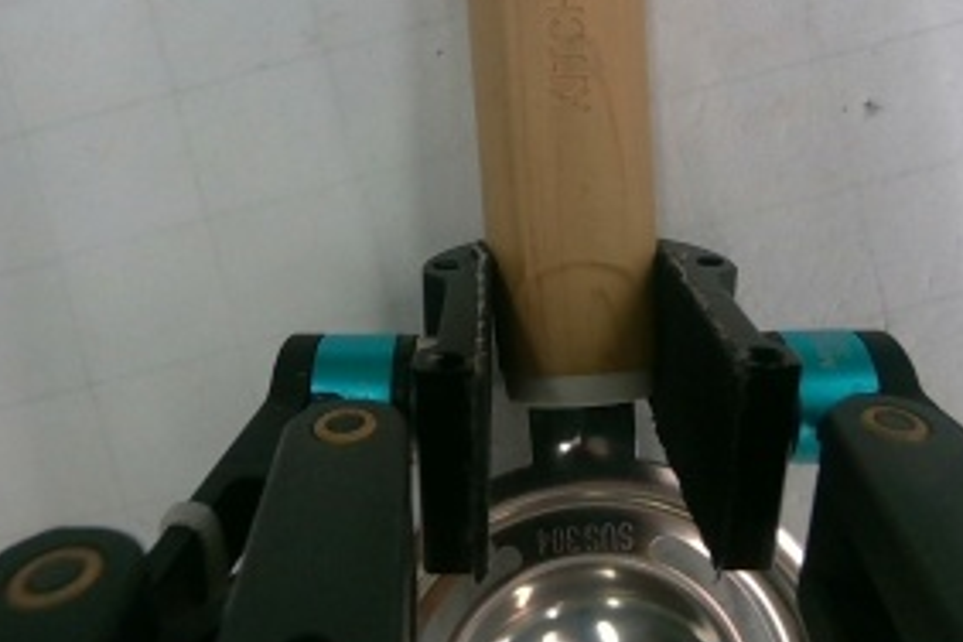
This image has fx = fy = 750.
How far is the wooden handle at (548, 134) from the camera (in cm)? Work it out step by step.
Real span ≈ 2.0 cm
Edge pixels: (478, 140), (645, 127)
Apparent span = √((645 − 478)² + (140 − 127)²) = 168 px
Distance from the camera = focal length × real span ÷ apparent span = 750 × 2.0 ÷ 168 = 8.9 cm
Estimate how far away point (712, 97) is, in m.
0.109
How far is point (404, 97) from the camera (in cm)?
11.0
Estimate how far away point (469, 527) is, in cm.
7.0
